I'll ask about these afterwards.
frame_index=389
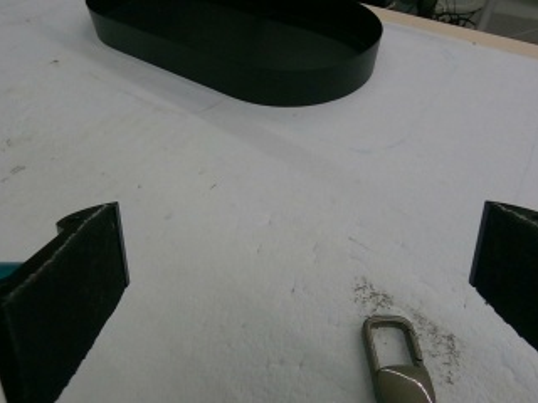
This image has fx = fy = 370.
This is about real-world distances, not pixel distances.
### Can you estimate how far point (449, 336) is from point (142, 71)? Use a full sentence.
The distance separating point (142, 71) and point (449, 336) is roughly 0.291 m.

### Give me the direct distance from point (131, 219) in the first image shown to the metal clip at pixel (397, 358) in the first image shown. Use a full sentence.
Going straight from point (131, 219) in the first image shown to the metal clip at pixel (397, 358) in the first image shown covers 0.147 m.

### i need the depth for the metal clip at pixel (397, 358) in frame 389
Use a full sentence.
The range from the camera to the metal clip at pixel (397, 358) in frame 389 is 0.150 m.

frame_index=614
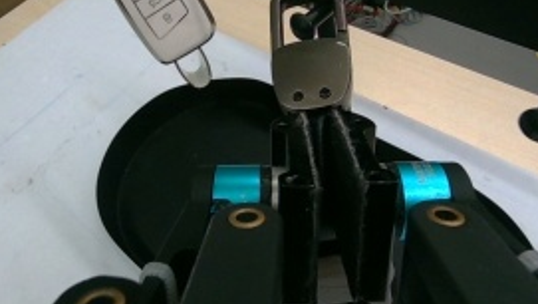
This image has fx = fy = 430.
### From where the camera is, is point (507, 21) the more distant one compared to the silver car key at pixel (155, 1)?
No

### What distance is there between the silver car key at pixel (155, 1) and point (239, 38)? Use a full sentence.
Taking depth into account, the silver car key at pixel (155, 1) and point (239, 38) are 0.204 m apart.

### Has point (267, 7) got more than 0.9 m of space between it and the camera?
No

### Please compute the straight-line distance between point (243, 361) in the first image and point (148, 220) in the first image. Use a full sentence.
The real-world distance between point (243, 361) in the first image and point (148, 220) in the first image is approximately 0.092 m.

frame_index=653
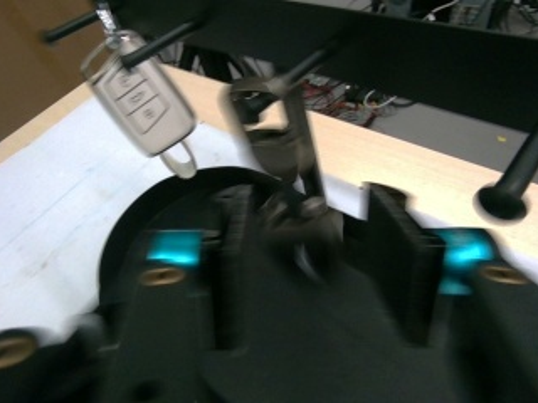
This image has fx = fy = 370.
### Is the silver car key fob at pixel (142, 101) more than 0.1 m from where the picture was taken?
Yes

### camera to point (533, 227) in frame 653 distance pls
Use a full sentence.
The distance from the camera to point (533, 227) in frame 653 is 0.275 m.

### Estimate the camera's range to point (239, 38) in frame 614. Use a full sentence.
From the lens, point (239, 38) in frame 614 is about 0.418 m away.

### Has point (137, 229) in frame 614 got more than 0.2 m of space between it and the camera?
Yes

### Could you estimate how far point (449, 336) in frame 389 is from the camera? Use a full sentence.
Point (449, 336) in frame 389 sits 0.157 m from the camera.

